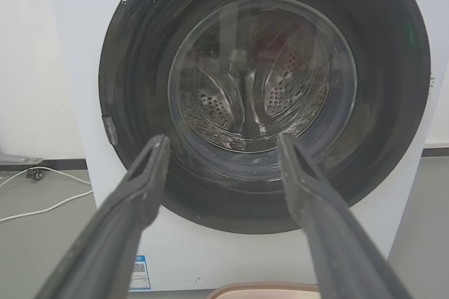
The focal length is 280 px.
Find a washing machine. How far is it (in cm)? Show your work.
Location: (246, 35)
Endpoints: (75, 110), (432, 110)
Apparent size = 432 − 75 = 357 px
True size ≈ 59.6 cm
Depth = focal length × true size / apparent size = 280 × 59.6 / 357 = 46.7 cm
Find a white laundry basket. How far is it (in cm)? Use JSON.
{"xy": [239, 297], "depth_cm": 50.3}
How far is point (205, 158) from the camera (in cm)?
50.3
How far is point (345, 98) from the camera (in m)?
0.472
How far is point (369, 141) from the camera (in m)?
0.452
